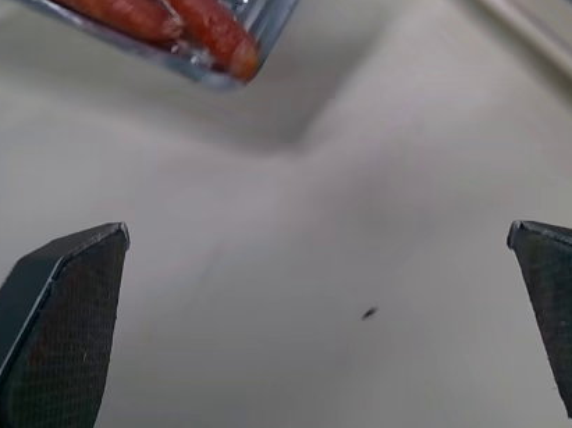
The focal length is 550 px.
Operator: I need to know if point x=539, y=81 is closer than 19 cm to the camera.
a: No b: Yes
Robot: a
Operator: Has point x=530, y=46 got more than 50 cm of space between it and the camera?
a: Yes b: No
Robot: b
Operator: How much more depth does point x=351, y=113 have than point x=518, y=236?
a: 17.2 cm b: 12.2 cm
Robot: a
Operator: Is point x=391, y=22 in front of point x=341, y=139, as seen from the camera?
a: No b: Yes
Robot: a
